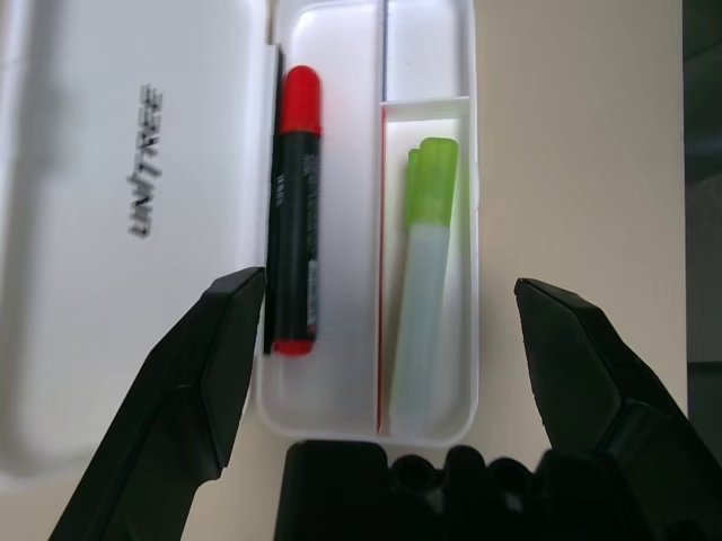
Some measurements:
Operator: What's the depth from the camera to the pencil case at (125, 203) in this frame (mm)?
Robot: About 145 millimetres.
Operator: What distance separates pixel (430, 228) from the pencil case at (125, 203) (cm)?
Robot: I'd say 10.5 centimetres.
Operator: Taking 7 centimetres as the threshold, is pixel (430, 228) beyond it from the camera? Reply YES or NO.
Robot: YES
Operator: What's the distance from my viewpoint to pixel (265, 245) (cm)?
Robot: Pixel (265, 245) sits about 18.3 centimetres away.
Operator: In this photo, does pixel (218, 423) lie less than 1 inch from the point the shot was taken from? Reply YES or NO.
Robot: NO
